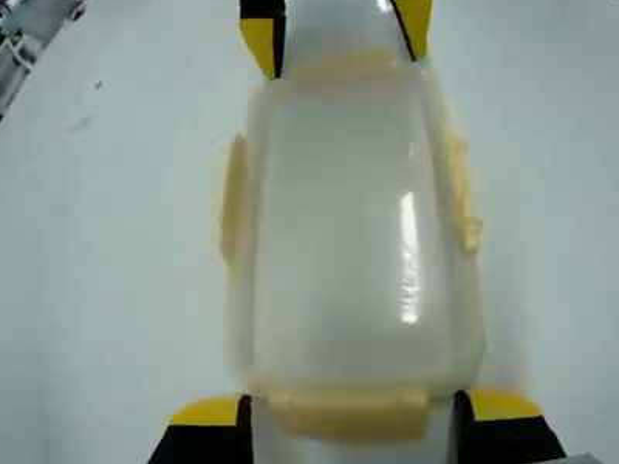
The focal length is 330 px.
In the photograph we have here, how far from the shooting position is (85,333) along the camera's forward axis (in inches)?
7.03

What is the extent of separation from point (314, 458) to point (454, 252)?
110 millimetres

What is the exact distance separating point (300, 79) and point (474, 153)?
11.4 centimetres

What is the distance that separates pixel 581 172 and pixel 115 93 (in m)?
0.386

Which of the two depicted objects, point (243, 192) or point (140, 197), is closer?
point (243, 192)

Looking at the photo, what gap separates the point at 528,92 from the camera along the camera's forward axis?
0.148 meters

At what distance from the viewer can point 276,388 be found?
13.3 cm

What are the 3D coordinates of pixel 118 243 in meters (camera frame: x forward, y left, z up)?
(0.193, 0.128, -0.007)

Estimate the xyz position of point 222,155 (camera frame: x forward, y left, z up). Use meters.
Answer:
(0.189, 0.053, 0.045)

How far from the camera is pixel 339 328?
13.5 cm

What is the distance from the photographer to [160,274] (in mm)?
173

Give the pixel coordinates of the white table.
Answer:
(84, 257)

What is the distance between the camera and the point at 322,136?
171 mm

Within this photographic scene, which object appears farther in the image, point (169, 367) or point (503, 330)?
point (169, 367)

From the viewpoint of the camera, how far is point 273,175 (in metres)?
0.171

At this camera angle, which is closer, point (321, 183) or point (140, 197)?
point (321, 183)

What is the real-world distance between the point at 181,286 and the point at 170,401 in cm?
6.2

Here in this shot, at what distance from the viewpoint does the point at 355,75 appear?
0.594 feet

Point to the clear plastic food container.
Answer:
(355,242)
